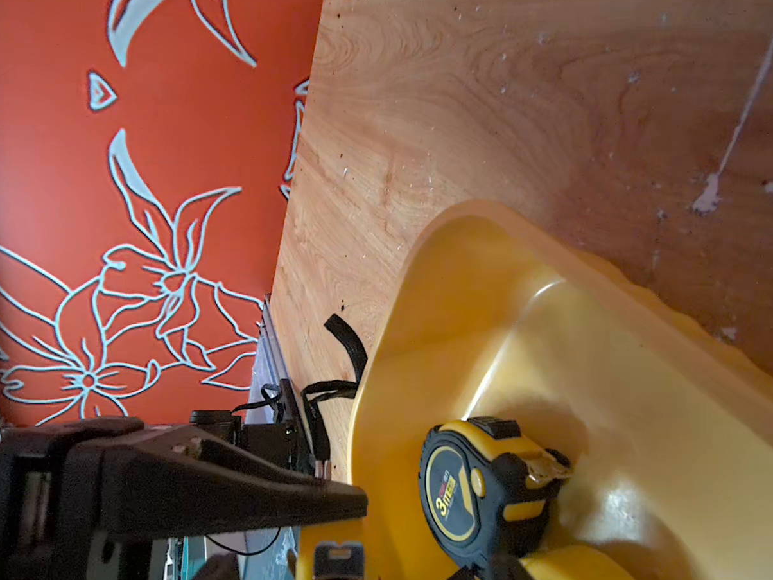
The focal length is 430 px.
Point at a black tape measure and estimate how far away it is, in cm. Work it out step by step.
Position in the image: (488, 478)
Edges: (453, 559), (512, 420)
Size in the image = sqrt((512 - 453)^2 + (559 - 420)^2) = 151 px
True size: about 6.4 cm
Distance = focal length * true size / size in the image = 430 * 6.4 / 151 = 18.2 cm
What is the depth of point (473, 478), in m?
0.18
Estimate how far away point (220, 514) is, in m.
0.11
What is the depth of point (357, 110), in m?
0.43
